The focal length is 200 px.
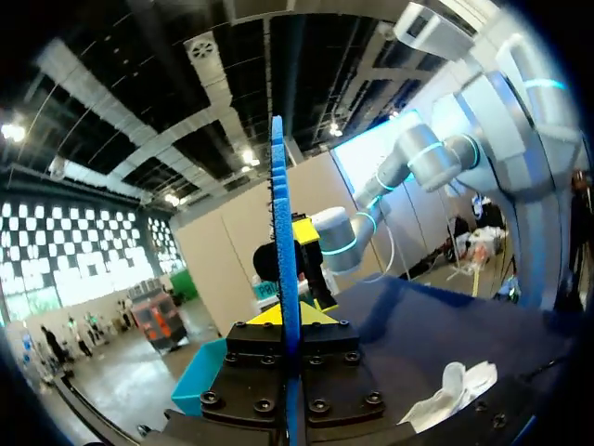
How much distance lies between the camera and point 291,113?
5.455 metres

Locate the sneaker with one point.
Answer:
[455, 395]

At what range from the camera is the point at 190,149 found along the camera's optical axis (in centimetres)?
520.0

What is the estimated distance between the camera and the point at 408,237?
2241 mm

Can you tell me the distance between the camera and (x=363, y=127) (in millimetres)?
6655

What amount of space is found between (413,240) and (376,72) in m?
5.118

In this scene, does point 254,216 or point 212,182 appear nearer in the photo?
point 254,216

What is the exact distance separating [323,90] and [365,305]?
6.064 metres

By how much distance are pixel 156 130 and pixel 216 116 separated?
159.3 cm

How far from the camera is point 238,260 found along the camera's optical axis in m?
2.405

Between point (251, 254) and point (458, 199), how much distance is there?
3023mm

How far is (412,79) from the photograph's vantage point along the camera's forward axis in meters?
4.418

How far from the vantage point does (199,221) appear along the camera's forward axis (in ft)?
7.990

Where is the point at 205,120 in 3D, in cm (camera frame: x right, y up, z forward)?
(-224.2, 268.1, 400.4)

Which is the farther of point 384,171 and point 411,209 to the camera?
point 411,209

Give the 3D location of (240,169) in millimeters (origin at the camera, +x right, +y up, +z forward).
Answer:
(-2041, 2177, 6940)

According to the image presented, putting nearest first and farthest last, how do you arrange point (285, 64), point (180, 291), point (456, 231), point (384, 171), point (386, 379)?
point (386, 379), point (384, 171), point (456, 231), point (285, 64), point (180, 291)

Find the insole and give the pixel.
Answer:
[283, 242]

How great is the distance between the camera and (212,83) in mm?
3027
